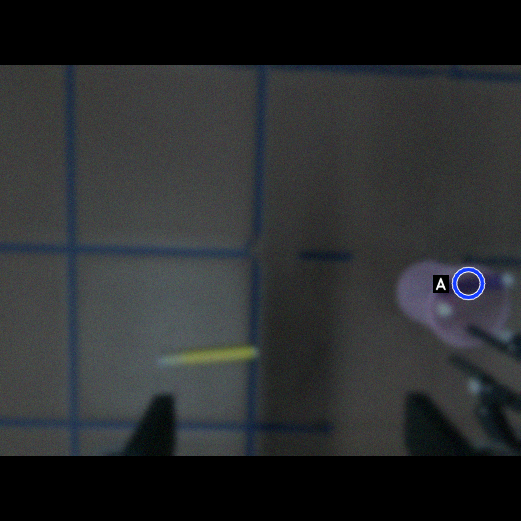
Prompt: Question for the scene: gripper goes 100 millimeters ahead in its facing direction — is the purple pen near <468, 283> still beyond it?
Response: Yes.

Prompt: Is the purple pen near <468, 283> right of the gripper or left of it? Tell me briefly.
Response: Right, no doubt.

